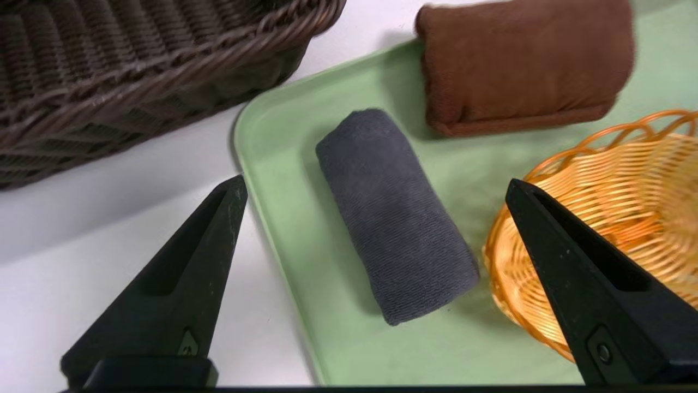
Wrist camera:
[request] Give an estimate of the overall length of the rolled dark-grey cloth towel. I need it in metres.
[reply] 0.11 m
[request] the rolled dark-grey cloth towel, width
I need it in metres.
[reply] 0.05 m
